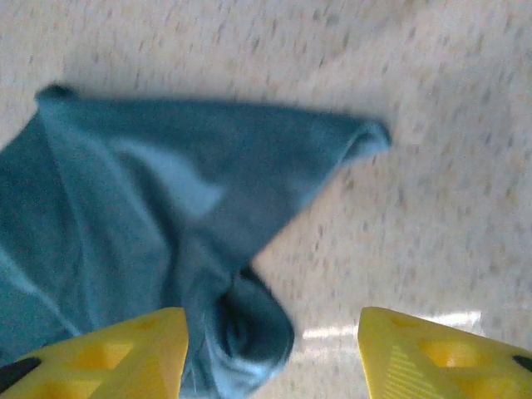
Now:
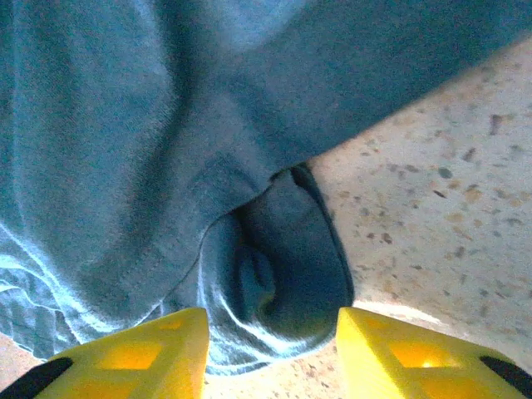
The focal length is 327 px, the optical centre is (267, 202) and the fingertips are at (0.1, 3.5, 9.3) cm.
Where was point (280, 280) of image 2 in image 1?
[250, 332]
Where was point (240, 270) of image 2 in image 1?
[227, 333]
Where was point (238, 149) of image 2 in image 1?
[209, 267]
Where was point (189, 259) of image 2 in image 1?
[202, 334]
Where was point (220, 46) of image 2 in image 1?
[186, 217]
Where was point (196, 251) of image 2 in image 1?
[204, 328]
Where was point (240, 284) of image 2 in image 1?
[227, 341]
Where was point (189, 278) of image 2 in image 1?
[203, 348]
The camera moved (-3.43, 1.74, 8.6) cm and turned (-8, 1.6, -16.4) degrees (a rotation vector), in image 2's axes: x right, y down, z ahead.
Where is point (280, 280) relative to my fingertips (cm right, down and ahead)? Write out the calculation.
Match in image 1: (250, 332)
Lens distortion: small
With the camera's turn undone = (250, 332) rotated by (8, -1.6, 16.4) degrees = (214, 272)
Shift in x = 214 - 280 = -66 px
Pixels from centre = 214 - 267 = -53 px
Depth = (focal length × move right - pixels from centre × move ahead) / shift = (327 × (-3.43) - (-53) × 8.6) / (-66) = (-1121.61 - (-455.8)) / (-66) = -665.81 / (-66) = 10.1 cm
Right of the camera = (x - centre x) × depth / focal length = (280 - 267) × 10.1 / 327 = 0.4 cm
Down from the camera = (y - centre y) × depth / focal length = (280 - 202) × 10.1 / 327 = 2.4 cm
Offset = (right, down, depth) - fingertips = (0.4, 2.4, 10.1) - (0.1, 3.5, 9.3) = (0.3, -1.1, 0.8) cm
If I closed now, would that point be between the fingertips? maybe
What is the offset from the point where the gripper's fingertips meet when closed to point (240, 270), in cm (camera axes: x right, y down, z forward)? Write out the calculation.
Match in image 1: (227, 333)
Lens distortion: small
With the camera's turn undone = (227, 333) rotated by (8, -1.6, 16.4) degrees = (192, 267)
Shift in x = 192 - 240 = -48 px
Pixels from centre = 192 - 267 = -75 px
Depth = (focal length × move right - pixels from centre × move ahead) / shift = (327 × (-3.43) - (-75) × 8.6) / (-48) = (-1121.61 - (-645)) / (-48) = -476.61 / (-48) = 9.9 cm
Right of the camera = (x - centre x) × depth / focal length = (240 - 267) × 9.9 / 327 = -0.8 cm
Down from the camera = (y - centre y) × depth / focal length = (270 - 202) × 9.9 / 327 = 2.1 cm
Offset = (right, down, depth) - fingertips = (-0.8, 2.1, 9.9) - (0.1, 3.5, 9.3) = (-0.9, -1.4, 0.6) cm
If I closed now, would that point be between the fingertips? maybe
